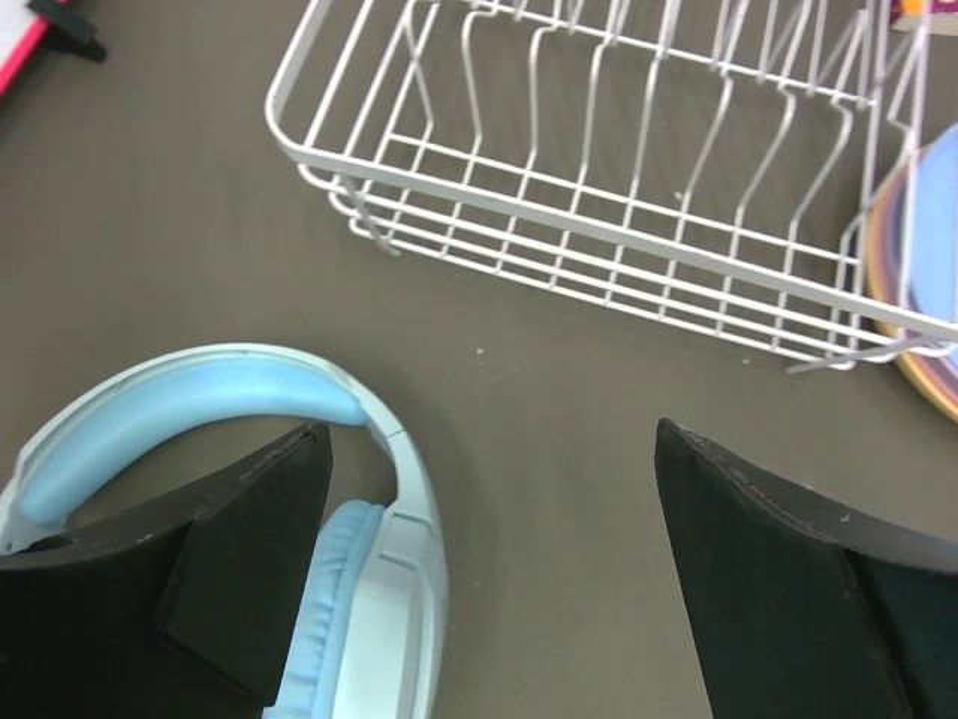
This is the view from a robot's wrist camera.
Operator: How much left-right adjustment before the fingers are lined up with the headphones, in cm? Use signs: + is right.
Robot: -4
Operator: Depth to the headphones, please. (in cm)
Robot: 19
